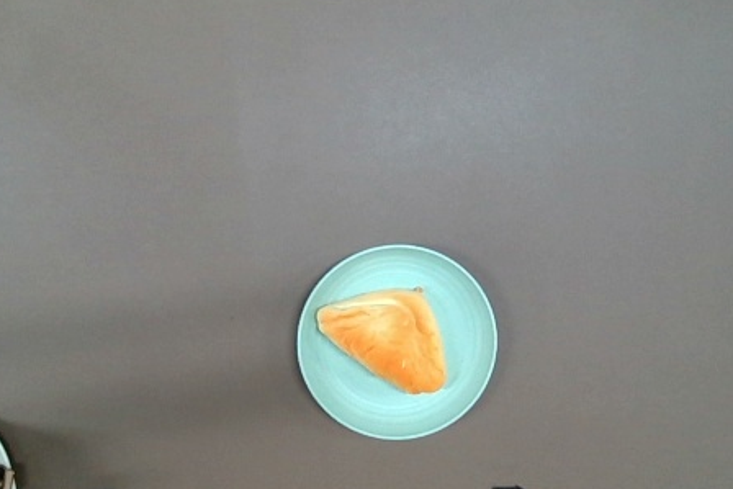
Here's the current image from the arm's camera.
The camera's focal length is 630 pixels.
Tell me the distance from the camera to the round plate. (Unit: inches) Format: JSON Answer: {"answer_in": 25.5}
width check, the round plate vs 4 inches: is it wider
Format: JSON Answer: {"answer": true}
